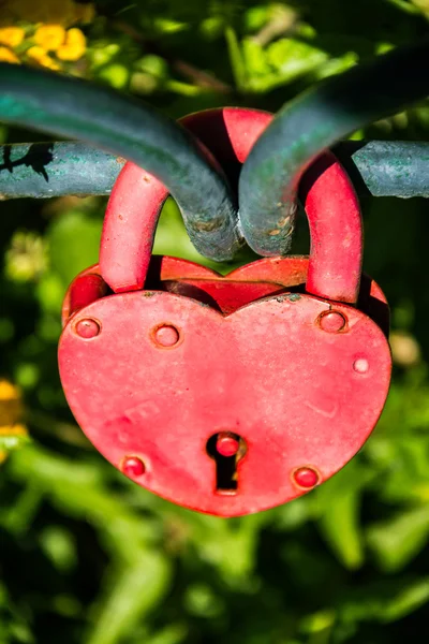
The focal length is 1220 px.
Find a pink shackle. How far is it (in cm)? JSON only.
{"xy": [231, 155], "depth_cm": 26.6}
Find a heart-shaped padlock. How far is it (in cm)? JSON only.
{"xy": [230, 362], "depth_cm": 28.6}
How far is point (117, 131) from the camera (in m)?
0.234
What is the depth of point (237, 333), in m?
0.281
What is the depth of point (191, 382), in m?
0.289
